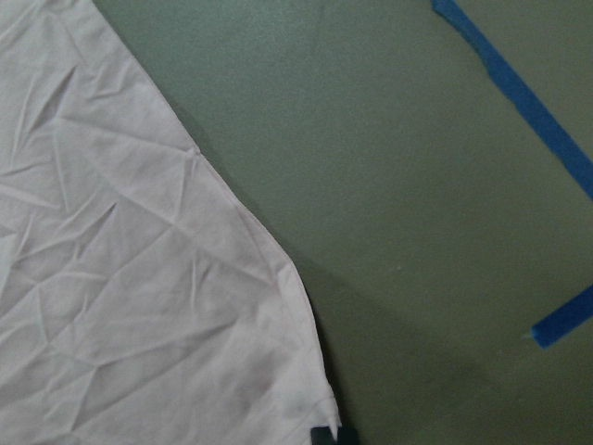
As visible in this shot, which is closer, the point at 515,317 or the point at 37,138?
the point at 515,317

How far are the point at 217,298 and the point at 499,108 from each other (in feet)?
0.501

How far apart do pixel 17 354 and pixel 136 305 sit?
0.066 metres

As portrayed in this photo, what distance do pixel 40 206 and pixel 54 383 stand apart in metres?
0.086

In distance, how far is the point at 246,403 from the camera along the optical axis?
7.52 inches

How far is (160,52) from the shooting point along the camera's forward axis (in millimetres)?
214

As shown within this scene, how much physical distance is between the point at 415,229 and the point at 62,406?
0.184m

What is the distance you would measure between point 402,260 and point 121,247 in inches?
5.20

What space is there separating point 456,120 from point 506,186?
0.036 meters

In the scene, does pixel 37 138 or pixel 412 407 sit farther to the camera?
pixel 37 138

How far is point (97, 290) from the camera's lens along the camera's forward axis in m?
0.206

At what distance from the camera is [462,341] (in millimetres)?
181

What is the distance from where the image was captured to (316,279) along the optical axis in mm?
192

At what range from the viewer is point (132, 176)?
20.9cm

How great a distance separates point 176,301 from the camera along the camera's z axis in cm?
20.0

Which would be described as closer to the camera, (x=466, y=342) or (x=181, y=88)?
(x=466, y=342)

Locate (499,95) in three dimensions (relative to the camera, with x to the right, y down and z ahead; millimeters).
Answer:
(90, -55, 190)

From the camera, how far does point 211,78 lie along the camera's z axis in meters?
0.209

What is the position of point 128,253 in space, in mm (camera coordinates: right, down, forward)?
(-81, 16, 206)

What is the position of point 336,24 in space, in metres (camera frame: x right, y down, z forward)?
(0.019, -0.093, 0.204)

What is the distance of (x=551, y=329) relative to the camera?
6.96 inches
